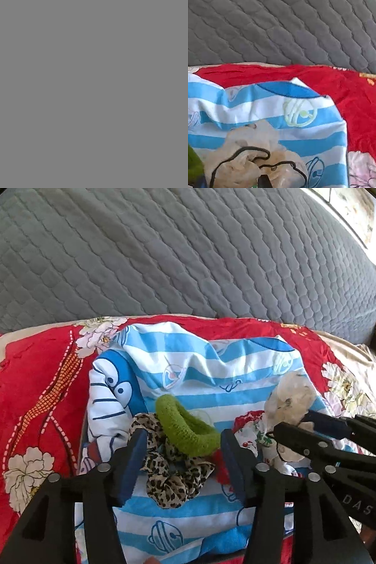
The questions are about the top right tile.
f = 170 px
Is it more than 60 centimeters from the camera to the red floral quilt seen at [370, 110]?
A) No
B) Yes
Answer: A
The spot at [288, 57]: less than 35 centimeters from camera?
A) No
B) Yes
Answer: A
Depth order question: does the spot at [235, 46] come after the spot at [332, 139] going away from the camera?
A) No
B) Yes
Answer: B
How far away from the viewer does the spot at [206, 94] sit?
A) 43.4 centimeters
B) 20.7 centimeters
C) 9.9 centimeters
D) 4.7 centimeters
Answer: B
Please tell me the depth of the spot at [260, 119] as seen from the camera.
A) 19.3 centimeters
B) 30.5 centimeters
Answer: A
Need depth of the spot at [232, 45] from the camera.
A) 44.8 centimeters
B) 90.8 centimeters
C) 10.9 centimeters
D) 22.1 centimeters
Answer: A
